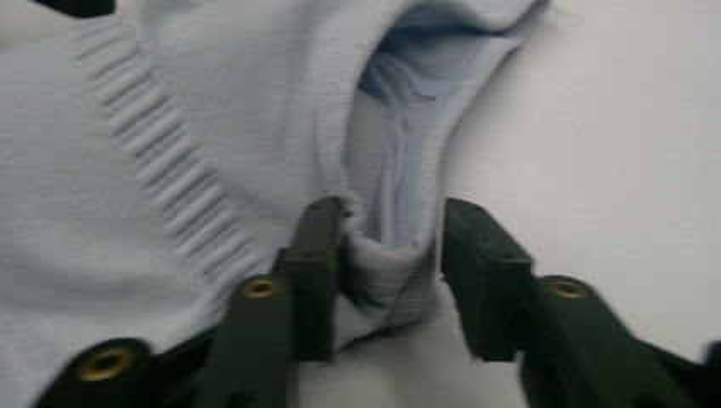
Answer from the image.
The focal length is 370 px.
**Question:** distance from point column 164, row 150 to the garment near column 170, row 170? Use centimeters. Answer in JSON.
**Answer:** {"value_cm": 0.6}

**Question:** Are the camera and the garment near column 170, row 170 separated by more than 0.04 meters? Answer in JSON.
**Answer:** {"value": true}

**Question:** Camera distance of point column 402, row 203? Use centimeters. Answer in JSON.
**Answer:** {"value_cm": 10.9}

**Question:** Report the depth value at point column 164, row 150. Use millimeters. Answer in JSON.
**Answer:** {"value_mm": 94}

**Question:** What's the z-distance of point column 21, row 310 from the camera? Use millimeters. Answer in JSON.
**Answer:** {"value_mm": 93}

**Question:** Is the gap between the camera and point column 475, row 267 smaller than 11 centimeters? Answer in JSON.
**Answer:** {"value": true}

